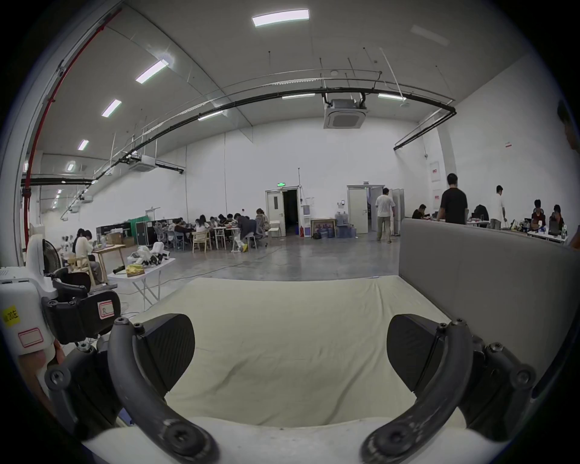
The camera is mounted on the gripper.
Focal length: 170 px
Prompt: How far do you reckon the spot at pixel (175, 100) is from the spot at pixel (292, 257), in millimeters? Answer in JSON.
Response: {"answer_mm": 6279}

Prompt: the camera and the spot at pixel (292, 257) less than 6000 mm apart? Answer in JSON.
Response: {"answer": true}

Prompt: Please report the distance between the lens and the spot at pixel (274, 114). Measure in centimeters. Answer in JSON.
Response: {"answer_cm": 607.1}

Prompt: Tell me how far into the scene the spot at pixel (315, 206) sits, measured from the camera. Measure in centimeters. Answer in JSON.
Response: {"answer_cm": 700.9}

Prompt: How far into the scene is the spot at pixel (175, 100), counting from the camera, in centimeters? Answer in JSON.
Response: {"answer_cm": 368.6}

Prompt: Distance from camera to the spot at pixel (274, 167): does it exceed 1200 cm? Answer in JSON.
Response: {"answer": false}

